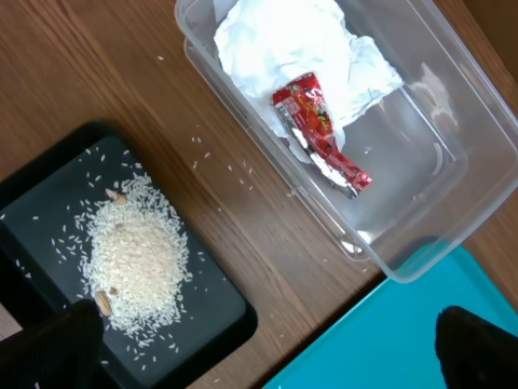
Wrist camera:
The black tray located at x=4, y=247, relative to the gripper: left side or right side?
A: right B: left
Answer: B: left
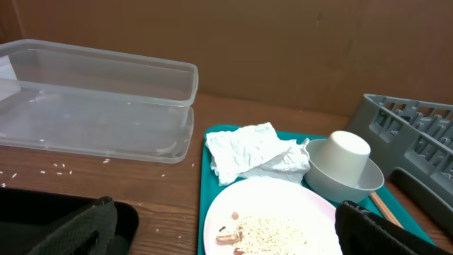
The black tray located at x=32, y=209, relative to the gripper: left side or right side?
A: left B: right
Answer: A: left
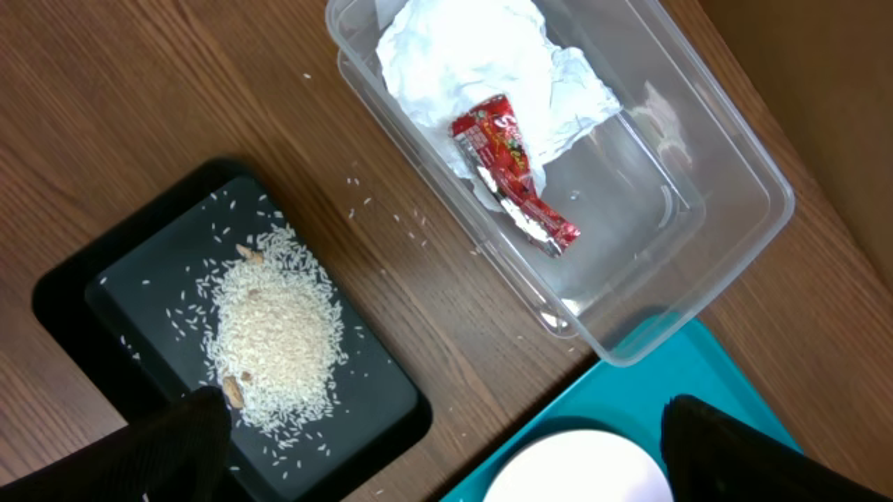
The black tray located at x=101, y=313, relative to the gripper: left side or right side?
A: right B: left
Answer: B: left
